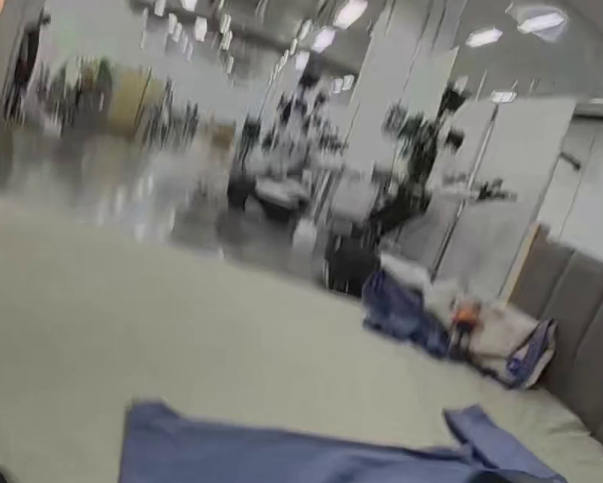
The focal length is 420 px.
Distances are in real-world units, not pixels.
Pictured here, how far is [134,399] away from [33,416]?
0.117m

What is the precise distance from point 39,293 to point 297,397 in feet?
1.317

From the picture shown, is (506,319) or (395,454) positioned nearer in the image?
(395,454)

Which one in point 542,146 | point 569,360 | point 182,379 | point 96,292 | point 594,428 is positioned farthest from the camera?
point 542,146

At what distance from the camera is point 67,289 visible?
57.8cm

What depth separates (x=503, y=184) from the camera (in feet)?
10.207

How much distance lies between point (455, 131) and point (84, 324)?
2525 mm

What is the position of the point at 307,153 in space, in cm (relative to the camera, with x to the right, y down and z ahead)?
(7.0, -87.2, 417.5)

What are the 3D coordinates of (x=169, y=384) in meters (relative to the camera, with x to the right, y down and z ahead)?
(-0.154, 0.170, 0.467)

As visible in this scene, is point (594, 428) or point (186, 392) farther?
point (594, 428)

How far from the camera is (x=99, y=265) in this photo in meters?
0.713

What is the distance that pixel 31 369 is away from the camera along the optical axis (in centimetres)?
37.8

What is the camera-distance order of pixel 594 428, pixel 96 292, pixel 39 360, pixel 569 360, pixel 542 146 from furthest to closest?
1. pixel 542 146
2. pixel 569 360
3. pixel 594 428
4. pixel 96 292
5. pixel 39 360

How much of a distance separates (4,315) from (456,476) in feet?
2.071

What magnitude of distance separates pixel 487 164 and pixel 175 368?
3484 mm

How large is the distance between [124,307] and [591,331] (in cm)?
100.9

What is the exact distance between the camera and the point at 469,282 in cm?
319.6

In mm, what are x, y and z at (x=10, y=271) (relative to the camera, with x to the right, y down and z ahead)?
(-448, 41, 552)

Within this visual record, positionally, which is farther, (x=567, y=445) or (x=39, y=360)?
(x=567, y=445)

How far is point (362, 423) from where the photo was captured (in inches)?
21.63

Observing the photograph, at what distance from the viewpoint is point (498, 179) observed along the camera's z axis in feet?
10.481

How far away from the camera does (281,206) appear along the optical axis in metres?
4.111

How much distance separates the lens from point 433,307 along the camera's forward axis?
1.065m
